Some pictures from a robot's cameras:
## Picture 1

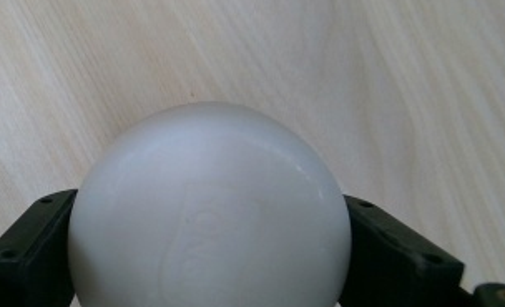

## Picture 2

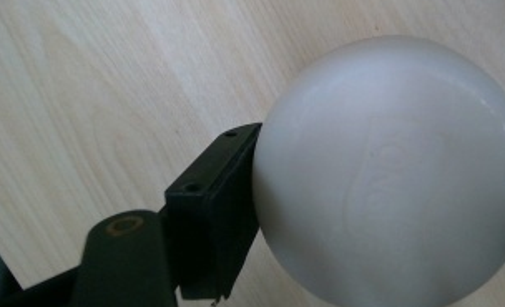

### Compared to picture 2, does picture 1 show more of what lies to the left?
No

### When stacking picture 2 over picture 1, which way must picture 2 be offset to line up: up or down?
Down

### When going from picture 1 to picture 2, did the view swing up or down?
Down

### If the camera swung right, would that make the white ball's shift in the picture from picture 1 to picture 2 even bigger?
No

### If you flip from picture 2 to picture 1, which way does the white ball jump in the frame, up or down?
Down

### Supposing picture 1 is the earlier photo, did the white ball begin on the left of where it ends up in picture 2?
Yes

